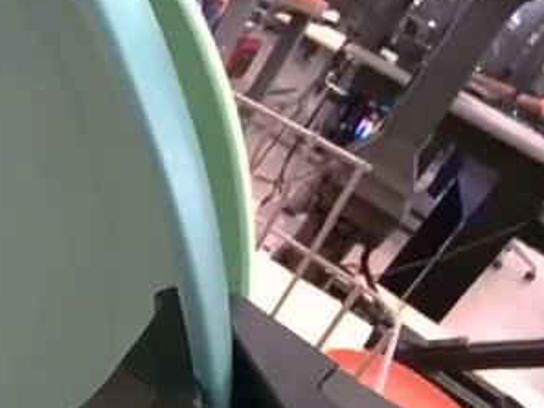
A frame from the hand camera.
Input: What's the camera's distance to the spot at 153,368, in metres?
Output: 0.072 metres
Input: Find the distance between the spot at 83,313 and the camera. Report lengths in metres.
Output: 0.120 metres
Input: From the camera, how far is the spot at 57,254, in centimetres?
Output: 11.9 centimetres
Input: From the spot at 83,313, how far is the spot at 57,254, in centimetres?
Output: 1.4 centimetres
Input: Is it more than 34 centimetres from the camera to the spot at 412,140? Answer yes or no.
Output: yes
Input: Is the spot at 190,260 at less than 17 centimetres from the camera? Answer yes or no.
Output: yes
